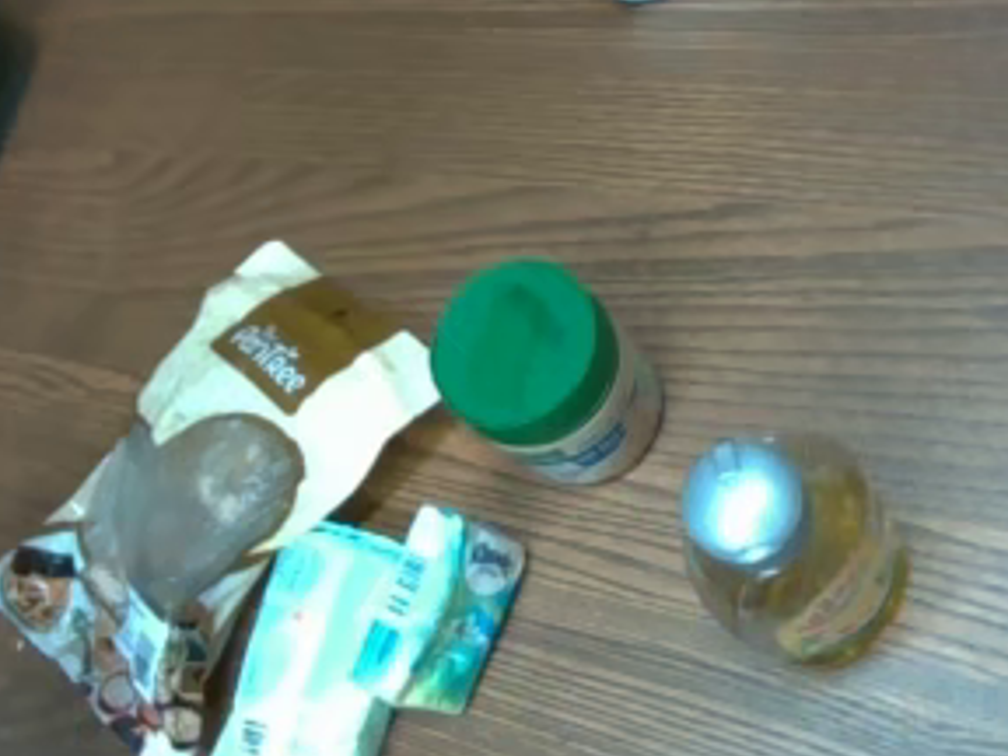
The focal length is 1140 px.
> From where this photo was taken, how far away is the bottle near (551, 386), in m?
0.398 metres.
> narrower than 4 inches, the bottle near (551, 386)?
Yes.
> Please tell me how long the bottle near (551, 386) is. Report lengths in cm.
10.0 centimetres.
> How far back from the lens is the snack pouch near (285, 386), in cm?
50.0 centimetres.
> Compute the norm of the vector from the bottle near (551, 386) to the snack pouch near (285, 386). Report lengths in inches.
6.1 inches.
